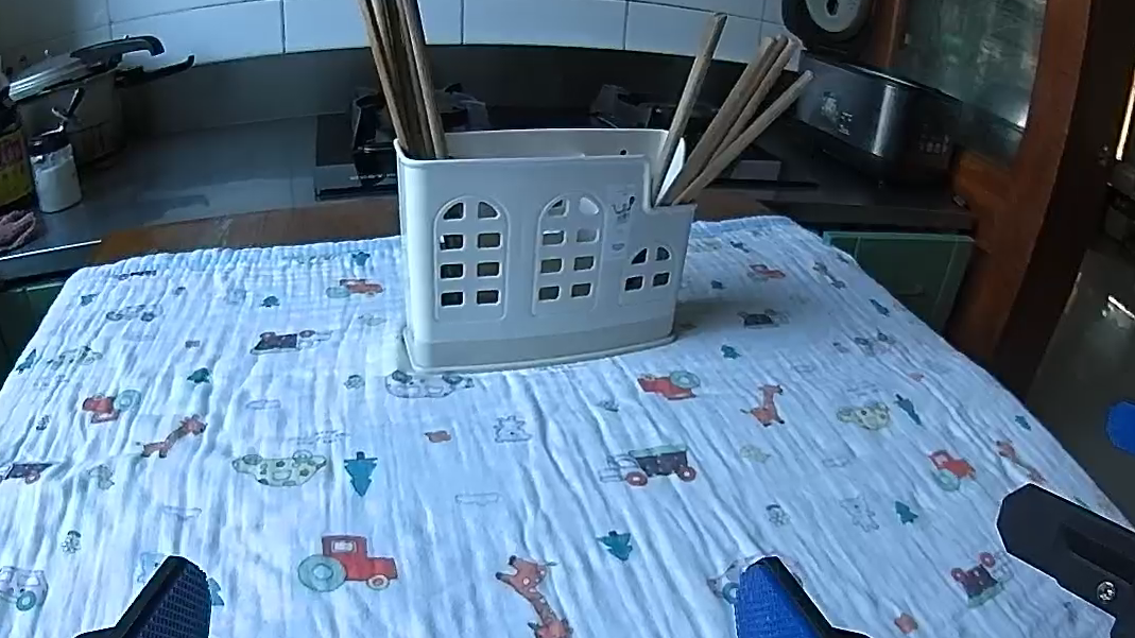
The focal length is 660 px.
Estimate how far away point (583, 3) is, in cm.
109.3
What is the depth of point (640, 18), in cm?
112.8
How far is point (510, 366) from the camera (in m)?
0.430
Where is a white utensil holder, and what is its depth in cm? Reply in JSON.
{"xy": [539, 246], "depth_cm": 38.7}
